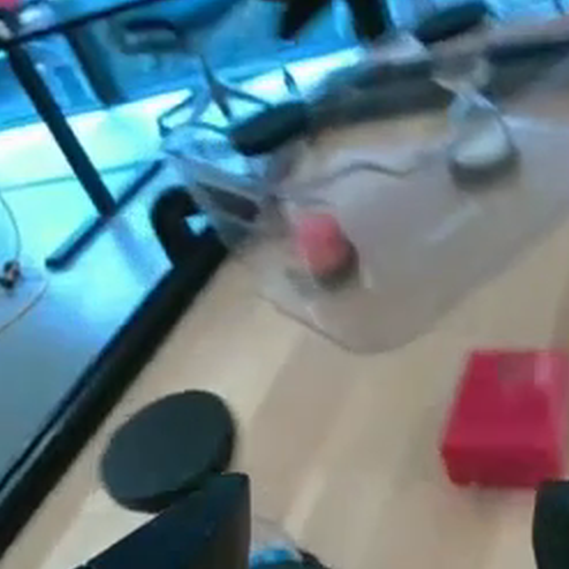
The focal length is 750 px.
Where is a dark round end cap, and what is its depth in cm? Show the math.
Pixel: (171, 443)
Edge pixels: (107, 492), (226, 409)
Apparent span = √((226 - 107)² + (492 - 409)²) = 145 px
Physical span ≈ 4.4 cm
Distance = focal length × physical span / apparent span = 750 × 4.4 / 145 = 22.8 cm
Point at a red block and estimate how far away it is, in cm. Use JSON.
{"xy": [505, 438], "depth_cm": 28.5}
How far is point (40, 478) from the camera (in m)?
0.398
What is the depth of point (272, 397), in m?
0.395
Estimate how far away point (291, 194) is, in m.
0.379
